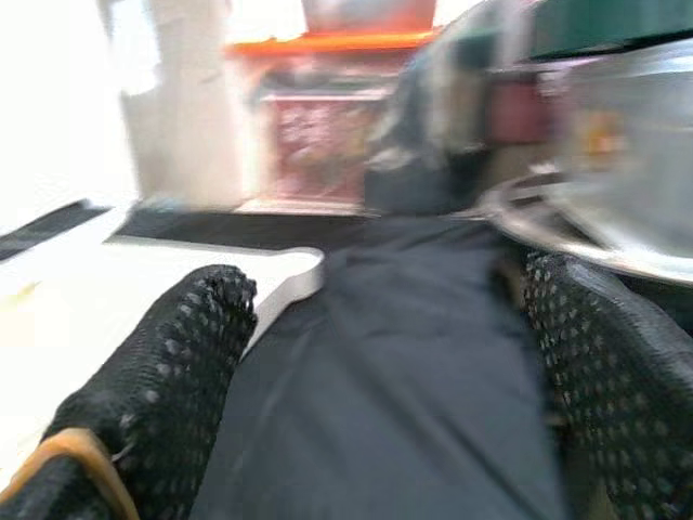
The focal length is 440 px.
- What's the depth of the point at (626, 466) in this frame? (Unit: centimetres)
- about 6.6 centimetres
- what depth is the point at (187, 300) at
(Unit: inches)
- about 3.0 inches
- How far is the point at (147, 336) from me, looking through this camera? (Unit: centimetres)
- about 6.8 centimetres
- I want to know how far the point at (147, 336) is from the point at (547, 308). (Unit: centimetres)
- about 7.4 centimetres
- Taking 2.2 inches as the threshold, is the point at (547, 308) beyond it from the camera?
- yep
